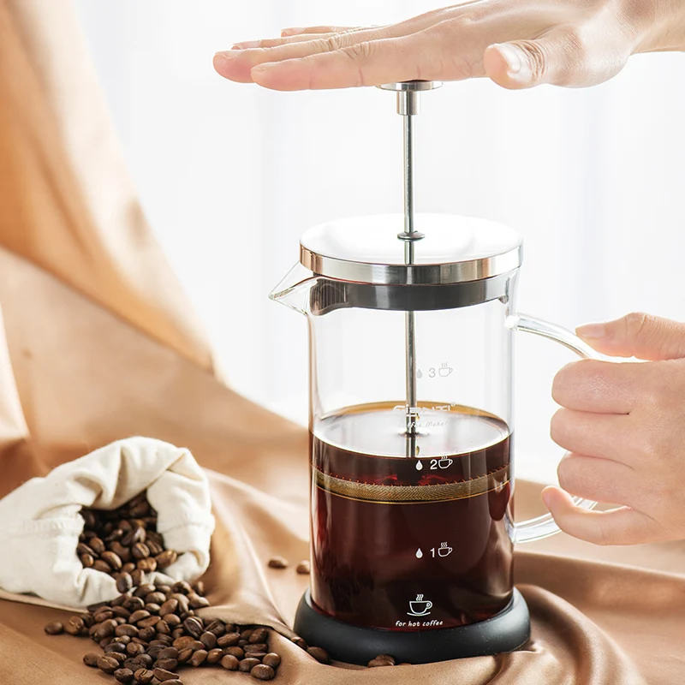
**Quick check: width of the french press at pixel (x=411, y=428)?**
approx. 13.1 cm

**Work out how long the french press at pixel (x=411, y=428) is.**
approx. 26.2 cm

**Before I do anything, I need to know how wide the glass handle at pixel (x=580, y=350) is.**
approx. 4.5 cm

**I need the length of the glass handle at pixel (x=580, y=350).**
approx. 9.7 cm

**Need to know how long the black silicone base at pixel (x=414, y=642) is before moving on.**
approx. 10.5 cm

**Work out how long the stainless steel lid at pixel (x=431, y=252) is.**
approx. 9.7 cm

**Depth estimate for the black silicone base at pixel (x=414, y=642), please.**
approx. 77.5 cm

